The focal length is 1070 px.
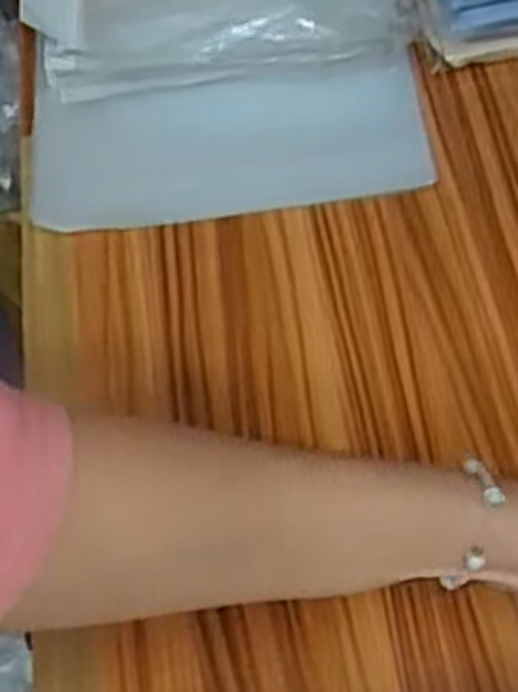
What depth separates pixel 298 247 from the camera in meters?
0.606

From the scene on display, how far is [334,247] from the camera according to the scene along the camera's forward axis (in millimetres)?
604

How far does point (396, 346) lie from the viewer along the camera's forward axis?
1.938 ft

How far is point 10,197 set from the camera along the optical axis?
688 millimetres

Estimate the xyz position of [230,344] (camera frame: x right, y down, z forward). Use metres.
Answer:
(-0.015, -0.001, 0.602)

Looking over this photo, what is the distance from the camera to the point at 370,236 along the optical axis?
0.603 meters

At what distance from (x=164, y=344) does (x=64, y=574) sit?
0.253 metres

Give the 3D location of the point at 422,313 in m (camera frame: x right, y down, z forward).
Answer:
(0.092, -0.018, 0.592)

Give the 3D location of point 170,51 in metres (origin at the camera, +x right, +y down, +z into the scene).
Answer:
(-0.052, -0.176, 0.646)

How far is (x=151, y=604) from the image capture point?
15.43 inches

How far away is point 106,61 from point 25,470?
37.2 cm

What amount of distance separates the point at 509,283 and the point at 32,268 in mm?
269

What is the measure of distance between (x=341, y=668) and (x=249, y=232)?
0.816 feet

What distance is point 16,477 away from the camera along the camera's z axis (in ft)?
1.163

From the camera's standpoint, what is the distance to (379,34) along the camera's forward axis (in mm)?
627

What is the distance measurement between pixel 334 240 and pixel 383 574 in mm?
244

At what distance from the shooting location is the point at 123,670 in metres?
0.503
